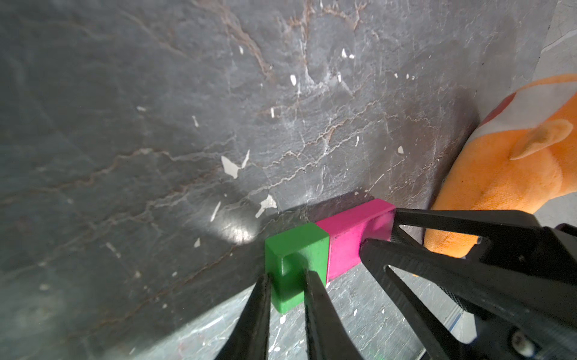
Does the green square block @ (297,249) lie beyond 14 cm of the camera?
No
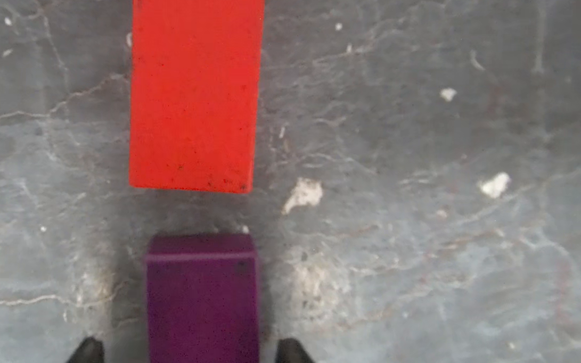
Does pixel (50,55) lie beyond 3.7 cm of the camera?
Yes
